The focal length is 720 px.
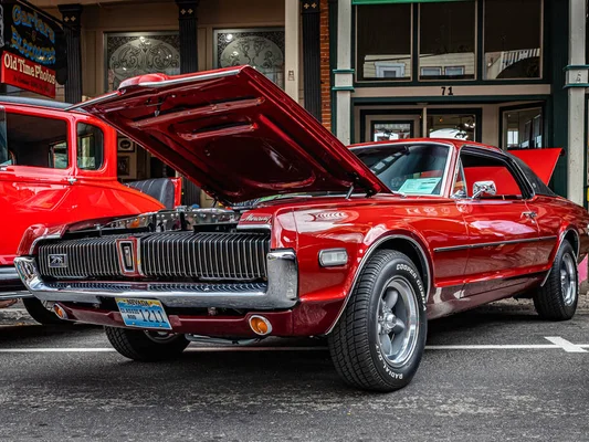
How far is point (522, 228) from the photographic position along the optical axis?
18.2ft

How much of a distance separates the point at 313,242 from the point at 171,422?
1.11 meters

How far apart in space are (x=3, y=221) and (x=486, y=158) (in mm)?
3920

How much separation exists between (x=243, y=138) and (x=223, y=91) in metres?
0.59

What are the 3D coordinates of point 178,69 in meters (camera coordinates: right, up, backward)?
(-2.16, 2.83, -13.44)

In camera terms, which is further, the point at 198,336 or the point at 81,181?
the point at 81,181

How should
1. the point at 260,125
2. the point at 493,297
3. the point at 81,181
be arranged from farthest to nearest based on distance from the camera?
the point at 81,181
the point at 493,297
the point at 260,125

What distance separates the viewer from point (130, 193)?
23.0 feet

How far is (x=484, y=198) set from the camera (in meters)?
5.34

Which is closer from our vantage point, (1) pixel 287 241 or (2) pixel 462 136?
(1) pixel 287 241

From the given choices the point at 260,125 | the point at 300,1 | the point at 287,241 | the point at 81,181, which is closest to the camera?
the point at 287,241

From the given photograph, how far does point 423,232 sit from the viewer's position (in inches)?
171

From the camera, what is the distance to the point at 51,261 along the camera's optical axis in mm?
4304

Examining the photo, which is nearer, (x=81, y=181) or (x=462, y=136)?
(x=81, y=181)

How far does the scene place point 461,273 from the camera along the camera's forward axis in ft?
15.7

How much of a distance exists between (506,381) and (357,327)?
1.18 metres

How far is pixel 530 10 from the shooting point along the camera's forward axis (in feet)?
39.9

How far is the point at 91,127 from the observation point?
6768mm

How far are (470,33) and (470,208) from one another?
8218 millimetres

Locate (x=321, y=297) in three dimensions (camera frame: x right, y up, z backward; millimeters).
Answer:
(129, -372, -3506)

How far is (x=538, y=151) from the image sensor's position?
33.8 feet

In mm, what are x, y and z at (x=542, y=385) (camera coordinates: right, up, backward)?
(1427, -946, -4169)

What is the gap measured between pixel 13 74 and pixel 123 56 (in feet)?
11.5
